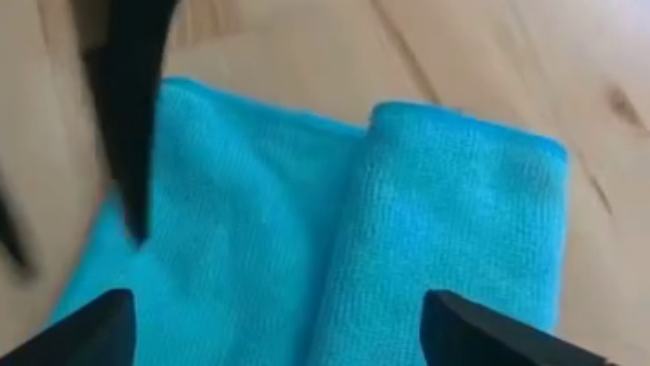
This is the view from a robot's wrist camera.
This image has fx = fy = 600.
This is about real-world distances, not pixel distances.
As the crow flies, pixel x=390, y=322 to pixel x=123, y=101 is 4.4 inches.
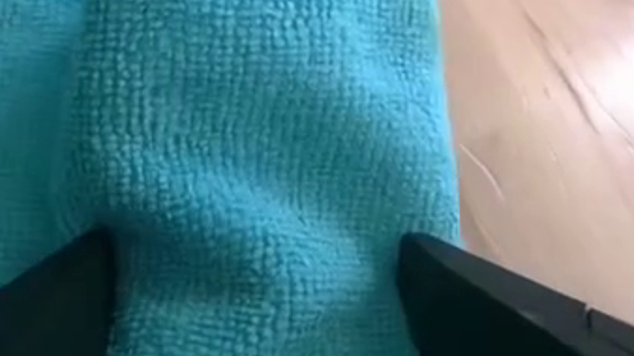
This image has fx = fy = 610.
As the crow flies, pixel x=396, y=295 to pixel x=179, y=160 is 1.7 inches.
